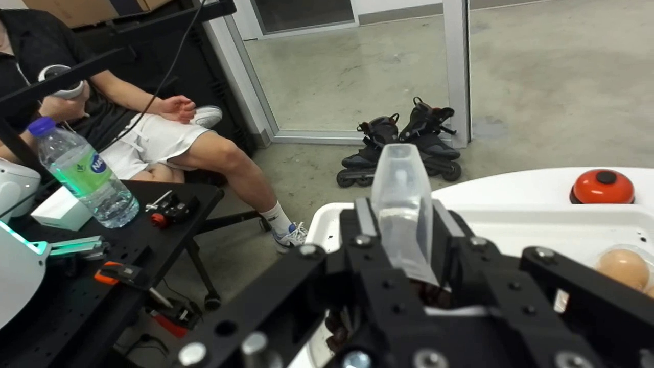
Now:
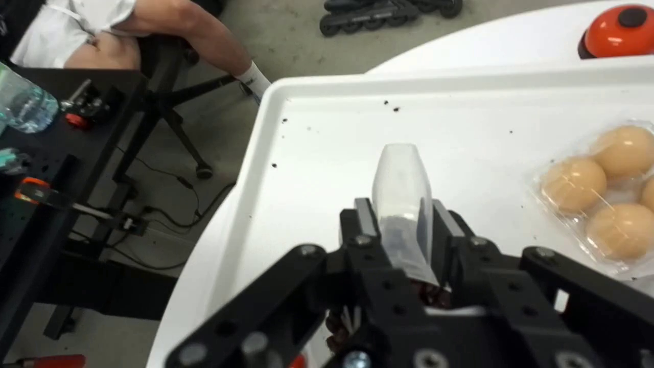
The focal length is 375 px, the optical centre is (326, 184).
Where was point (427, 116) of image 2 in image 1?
hidden
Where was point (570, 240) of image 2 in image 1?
hidden
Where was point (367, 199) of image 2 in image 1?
moved
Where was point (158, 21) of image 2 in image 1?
[207, 160]
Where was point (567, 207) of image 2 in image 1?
hidden
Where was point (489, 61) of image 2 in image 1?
[501, 202]
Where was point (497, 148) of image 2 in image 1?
hidden
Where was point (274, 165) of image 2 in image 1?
hidden
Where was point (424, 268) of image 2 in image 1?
moved
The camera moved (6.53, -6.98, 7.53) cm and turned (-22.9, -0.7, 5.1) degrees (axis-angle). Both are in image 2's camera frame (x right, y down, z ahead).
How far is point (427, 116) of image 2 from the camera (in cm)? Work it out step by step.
Same point in image 1: hidden, so can't triangulate
Depth by eye ≈ 43.6 cm
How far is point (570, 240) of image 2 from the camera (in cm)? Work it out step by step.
Same point in image 1: hidden, so can't triangulate
Depth by eye ≈ 33.5 cm
